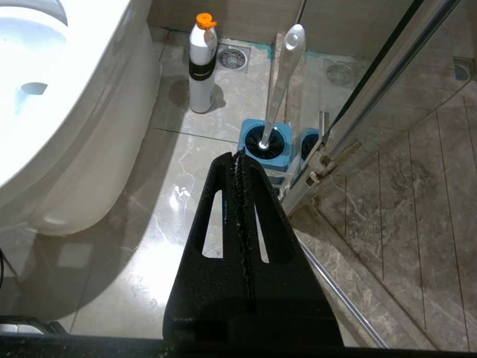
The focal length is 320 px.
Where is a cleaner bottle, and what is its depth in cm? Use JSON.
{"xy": [202, 53], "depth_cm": 67.4}
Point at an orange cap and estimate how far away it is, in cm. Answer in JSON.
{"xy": [204, 18], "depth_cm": 62.2}
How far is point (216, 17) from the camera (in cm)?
90.9
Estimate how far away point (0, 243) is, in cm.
70.8
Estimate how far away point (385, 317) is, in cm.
61.2
